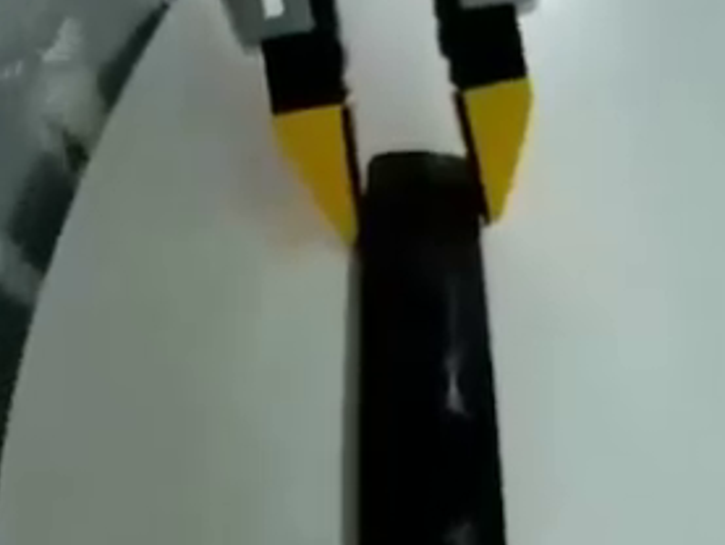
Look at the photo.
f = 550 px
Not the pixel distance, the real one: how far is the point at (158, 108) from the point at (616, 252)? Approx. 0.195 metres
Is the point at (184, 1) further back in the scene than the point at (158, 108)? Yes or no? Yes
Tell me the distance from the viewpoint to the point at (676, 56). Approx. 0.237 metres
Verify: the point at (174, 530) has smaller depth from the camera than the point at (226, 103). Yes or no? Yes
Any idea how far the point at (676, 56) is from the point at (184, 1)? Approx. 0.265 metres
Which lies at a shorter distance from the camera: the point at (605, 486) or the point at (616, 252)? The point at (605, 486)
How distant is the point at (605, 486) from the point at (174, 530)? Approx. 0.123 metres
